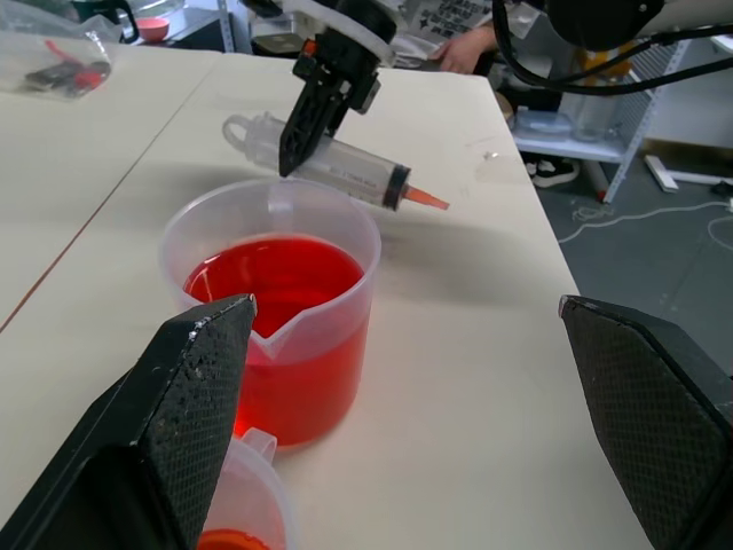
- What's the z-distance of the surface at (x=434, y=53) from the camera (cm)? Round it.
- roughly 98cm
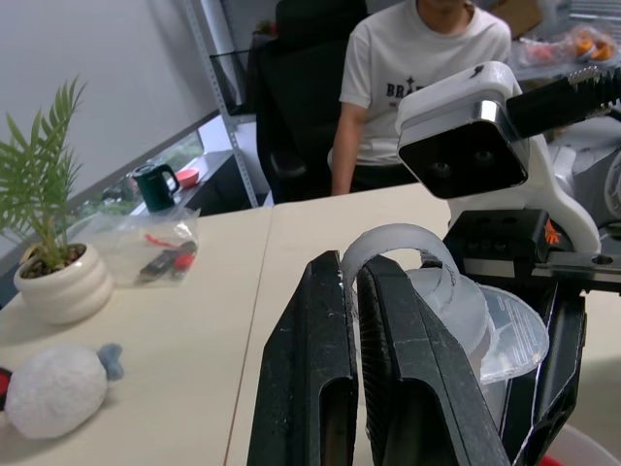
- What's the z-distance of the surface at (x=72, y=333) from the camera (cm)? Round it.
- roughly 44cm
